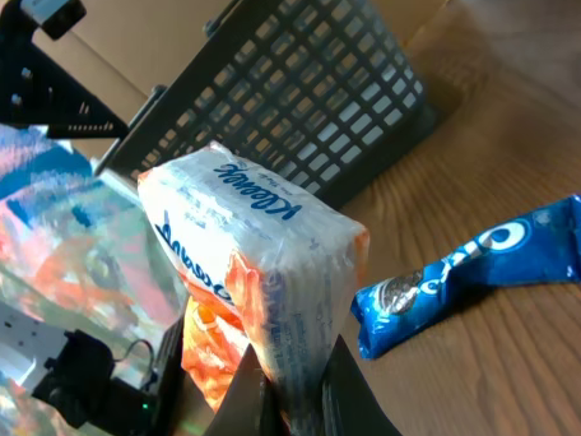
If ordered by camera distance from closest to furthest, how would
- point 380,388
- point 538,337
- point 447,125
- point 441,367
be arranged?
point 538,337
point 441,367
point 380,388
point 447,125

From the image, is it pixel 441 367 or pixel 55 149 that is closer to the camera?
pixel 441 367

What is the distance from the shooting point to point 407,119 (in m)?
0.52

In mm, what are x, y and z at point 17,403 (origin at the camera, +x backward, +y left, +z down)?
(-1293, 869, 590)

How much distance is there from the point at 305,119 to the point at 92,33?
2.053ft

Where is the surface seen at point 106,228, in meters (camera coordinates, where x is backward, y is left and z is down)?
(-1.075, 0.482, 0.028)

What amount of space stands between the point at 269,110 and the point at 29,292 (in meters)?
1.02

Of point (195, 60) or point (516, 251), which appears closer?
point (516, 251)

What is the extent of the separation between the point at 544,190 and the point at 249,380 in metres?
0.33

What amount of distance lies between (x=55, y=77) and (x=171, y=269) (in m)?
0.84

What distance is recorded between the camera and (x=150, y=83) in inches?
35.79

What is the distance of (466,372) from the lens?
274 millimetres

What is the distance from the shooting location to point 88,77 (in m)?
0.90

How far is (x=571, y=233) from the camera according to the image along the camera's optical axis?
0.26 meters

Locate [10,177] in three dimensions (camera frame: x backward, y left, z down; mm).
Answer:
(-1007, 691, -99)

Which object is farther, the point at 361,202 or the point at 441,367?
the point at 361,202

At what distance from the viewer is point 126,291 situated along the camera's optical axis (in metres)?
1.16

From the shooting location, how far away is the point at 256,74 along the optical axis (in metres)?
0.48

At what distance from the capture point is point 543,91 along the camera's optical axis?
0.41 metres

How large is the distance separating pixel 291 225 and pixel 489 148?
39.8 centimetres

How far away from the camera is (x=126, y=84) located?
90.8cm

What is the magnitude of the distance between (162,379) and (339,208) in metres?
0.35

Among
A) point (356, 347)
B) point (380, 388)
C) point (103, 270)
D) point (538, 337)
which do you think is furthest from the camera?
point (103, 270)
